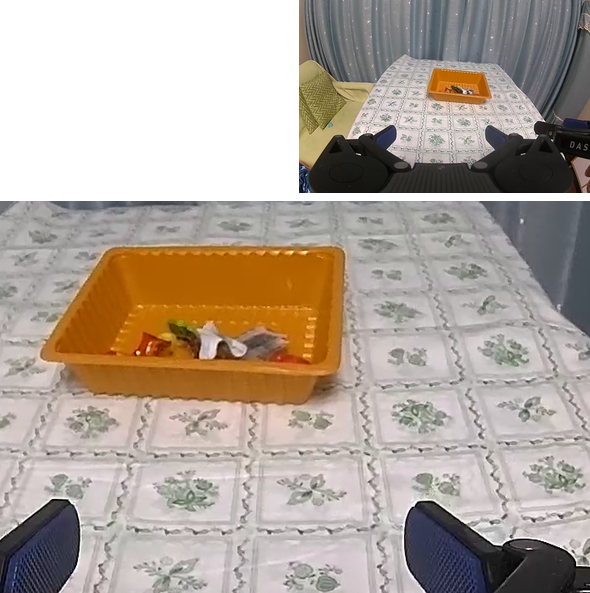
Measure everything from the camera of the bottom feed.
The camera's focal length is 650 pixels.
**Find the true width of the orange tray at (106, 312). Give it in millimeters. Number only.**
276

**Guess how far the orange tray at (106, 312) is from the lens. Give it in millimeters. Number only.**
696

